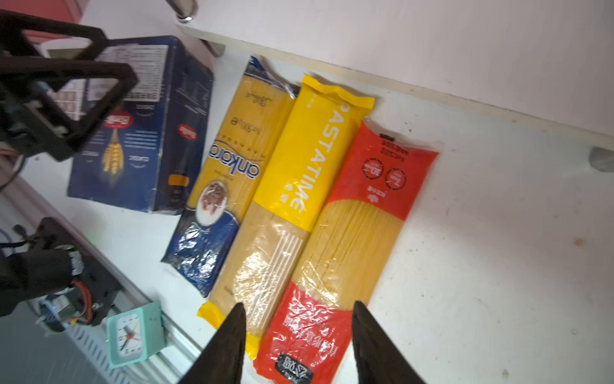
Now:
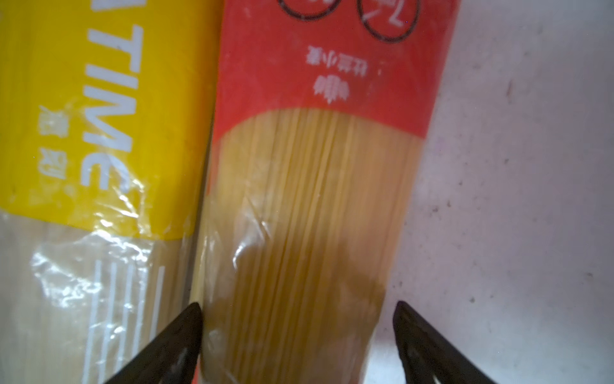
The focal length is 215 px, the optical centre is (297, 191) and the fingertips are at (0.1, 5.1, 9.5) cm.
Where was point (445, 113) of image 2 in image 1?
[419, 213]
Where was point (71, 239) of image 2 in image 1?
[280, 221]
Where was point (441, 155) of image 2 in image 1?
[416, 229]
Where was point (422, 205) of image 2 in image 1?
[405, 247]
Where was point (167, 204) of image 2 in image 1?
[310, 219]
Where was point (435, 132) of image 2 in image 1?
[414, 220]
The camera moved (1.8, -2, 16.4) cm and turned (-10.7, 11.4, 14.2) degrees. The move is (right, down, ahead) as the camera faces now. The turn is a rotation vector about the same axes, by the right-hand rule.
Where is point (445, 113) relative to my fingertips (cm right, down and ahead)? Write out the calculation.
In image 1: (419, 213)
Lens distortion: small
With the camera's turn undone = (419, 213) rotated by (10.7, -11.4, -14.2) degrees = (365, 150)
Shift in x = 365 - 445 = -80 px
Pixels from centre = 365 - 297 = 68 px
Depth = (focal length * move right - pixels from centre * move ahead) / shift = (215 * 1.8 - 68 * 16.4) / (-80) = (387 - 1115.2) / (-80) = -728.2 / (-80) = 9.1 cm
Right of the camera ~ 6.3 cm
Down from the camera ~ -3.1 cm
From the fingertips = (right, down, depth) - fingertips = (6.3, -3.1, 9.1) - (0.1, 5.1, 9.5) = (6.2, -8.2, -0.4) cm
Between the fingers? no
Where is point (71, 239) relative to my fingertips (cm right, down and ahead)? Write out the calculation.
In image 1: (280, 221)
Lens distortion: small
With the camera's turn undone = (280, 221) rotated by (10.7, -11.4, -14.2) degrees = (240, 190)
Shift in x = 240 - 71 = 169 px
Pixels from centre = 240 - 297 = -57 px
Depth = (focal length * move right - pixels from centre * move ahead) / shift = (215 * 1.8 - (-57) * 16.4) / 169 = (387 - (-934.8)) / 169 = 1321.8 / 169 = 7.8 cm
Right of the camera = (x - centre x) * depth / focal length = (71 - 297) * 7.8 / 215 = -8.2 cm
Down from the camera = (y - centre y) * depth / focal length = (239 - 191) * 7.8 / 215 = 1.7 cm
From the fingertips = (right, down, depth) - fingertips = (-8.2, 1.7, 7.8) - (0.1, 5.1, 9.5) = (-8.3, -3.4, -1.7) cm
Between the fingers? no
